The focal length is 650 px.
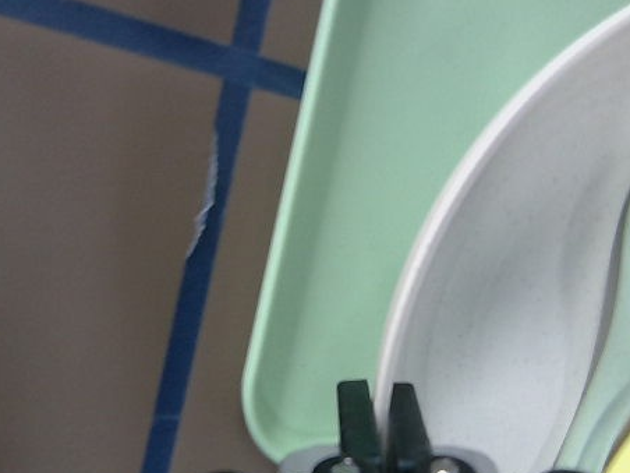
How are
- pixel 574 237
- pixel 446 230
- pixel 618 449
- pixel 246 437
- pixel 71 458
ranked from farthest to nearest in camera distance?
pixel 246 437 → pixel 71 458 → pixel 618 449 → pixel 574 237 → pixel 446 230

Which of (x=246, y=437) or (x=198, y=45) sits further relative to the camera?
(x=246, y=437)

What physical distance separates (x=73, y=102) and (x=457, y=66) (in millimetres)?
133

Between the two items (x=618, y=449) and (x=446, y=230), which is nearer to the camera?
(x=446, y=230)

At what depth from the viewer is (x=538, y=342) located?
171 mm

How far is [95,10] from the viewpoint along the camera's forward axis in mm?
192

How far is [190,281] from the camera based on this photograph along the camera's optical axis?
217mm

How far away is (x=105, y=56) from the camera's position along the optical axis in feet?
0.64

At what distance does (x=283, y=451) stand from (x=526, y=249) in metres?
0.12

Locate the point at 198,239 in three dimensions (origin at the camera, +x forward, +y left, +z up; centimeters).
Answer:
(21.5, 3.8, -0.1)

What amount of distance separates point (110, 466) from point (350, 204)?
0.12m

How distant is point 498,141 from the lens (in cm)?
13.3

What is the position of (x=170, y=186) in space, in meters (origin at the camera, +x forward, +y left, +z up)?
(0.209, 0.046, 0.016)

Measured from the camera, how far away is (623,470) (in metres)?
0.19

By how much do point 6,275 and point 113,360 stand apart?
0.04 m

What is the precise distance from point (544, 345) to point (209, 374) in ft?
0.37

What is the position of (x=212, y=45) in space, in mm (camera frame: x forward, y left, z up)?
(206, 32, 59)

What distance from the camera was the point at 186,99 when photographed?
20.6 centimetres

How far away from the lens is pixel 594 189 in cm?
16.4

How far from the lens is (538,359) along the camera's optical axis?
0.564 feet

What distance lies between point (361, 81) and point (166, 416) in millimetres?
133

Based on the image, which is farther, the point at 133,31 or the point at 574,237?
the point at 133,31

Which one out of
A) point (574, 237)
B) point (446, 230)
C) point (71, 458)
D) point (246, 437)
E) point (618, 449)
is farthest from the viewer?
point (246, 437)
